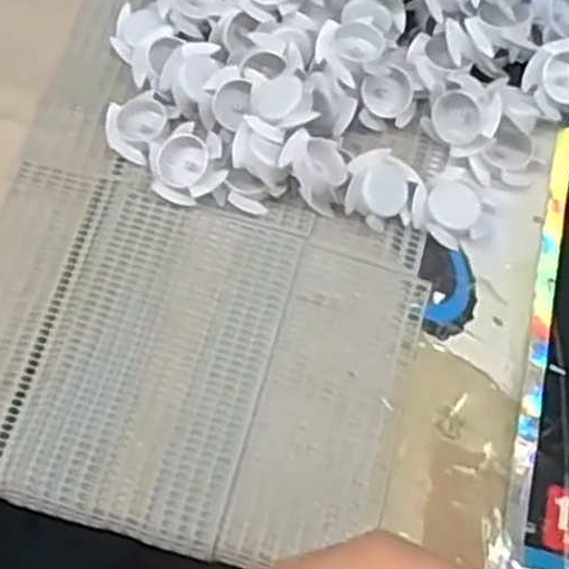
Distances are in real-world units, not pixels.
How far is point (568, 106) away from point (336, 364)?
0.182m

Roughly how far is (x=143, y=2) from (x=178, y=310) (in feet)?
0.639

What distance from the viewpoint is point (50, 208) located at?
450mm

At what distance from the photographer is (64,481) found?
0.396m

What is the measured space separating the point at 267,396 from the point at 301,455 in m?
0.031

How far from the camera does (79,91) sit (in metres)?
0.474

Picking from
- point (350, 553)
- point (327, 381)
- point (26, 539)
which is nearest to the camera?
point (350, 553)

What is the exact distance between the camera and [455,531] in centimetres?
39.0

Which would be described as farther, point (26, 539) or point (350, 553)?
point (26, 539)

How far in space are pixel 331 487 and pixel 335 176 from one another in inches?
5.92

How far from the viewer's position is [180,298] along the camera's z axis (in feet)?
1.413

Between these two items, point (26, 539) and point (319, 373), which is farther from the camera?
point (26, 539)

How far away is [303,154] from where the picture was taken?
16.71 inches

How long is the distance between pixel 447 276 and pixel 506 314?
0.110ft

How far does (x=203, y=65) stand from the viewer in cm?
45.0

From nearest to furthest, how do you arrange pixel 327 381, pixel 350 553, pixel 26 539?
1. pixel 350 553
2. pixel 327 381
3. pixel 26 539

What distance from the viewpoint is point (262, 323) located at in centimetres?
42.4

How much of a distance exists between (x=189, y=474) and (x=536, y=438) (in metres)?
0.157

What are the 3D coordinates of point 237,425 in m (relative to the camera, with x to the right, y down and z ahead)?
(-0.022, 0.064, 0.407)

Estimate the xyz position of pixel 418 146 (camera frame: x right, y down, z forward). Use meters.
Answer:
(0.072, -0.075, 0.462)

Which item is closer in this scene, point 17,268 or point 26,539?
point 17,268

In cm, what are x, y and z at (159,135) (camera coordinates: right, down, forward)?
(-6.6, -8.0, 45.2)

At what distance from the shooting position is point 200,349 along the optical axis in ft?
1.380
